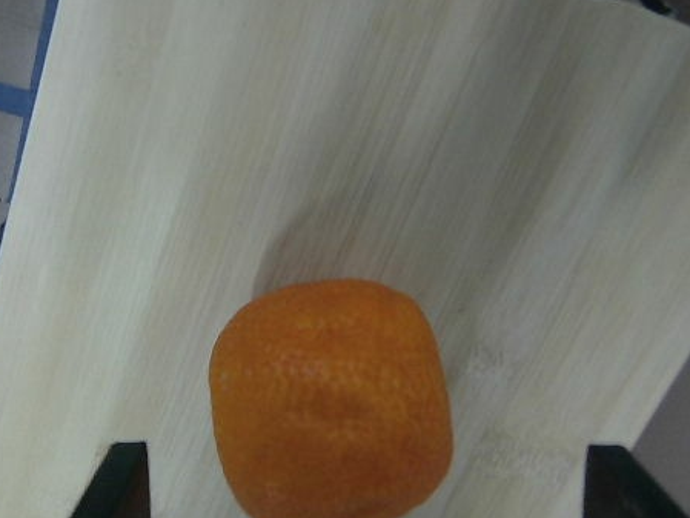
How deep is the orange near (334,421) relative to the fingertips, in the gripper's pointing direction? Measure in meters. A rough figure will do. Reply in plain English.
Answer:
The forward offset of the orange near (334,421) from the gripper's fingertips along the approach axis is 0.03 meters.
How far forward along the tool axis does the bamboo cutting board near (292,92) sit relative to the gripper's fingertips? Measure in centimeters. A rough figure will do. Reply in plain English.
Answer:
Counting only the direction the gripper points, the bamboo cutting board near (292,92) is ahead of the jaw tips by 8 centimeters.
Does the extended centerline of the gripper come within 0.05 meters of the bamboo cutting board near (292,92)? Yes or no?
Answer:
no
